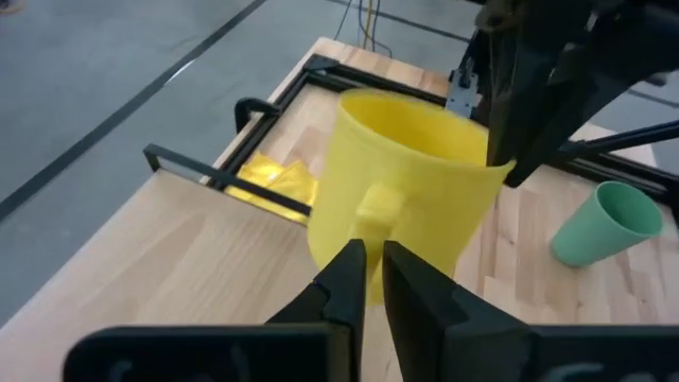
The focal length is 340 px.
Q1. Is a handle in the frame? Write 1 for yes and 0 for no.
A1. 1

